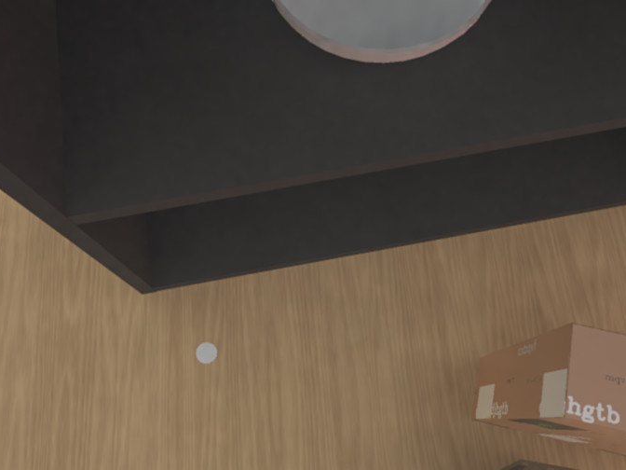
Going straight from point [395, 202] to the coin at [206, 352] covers 235 mm.
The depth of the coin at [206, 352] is 530 mm.
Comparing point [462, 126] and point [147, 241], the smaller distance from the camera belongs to point [462, 126].
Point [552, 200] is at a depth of 564 mm.
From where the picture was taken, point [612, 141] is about 585 mm away.
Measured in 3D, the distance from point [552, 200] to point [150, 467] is 457 mm.
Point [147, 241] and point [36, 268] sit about 117 mm from each other.
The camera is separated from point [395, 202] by 564 mm.
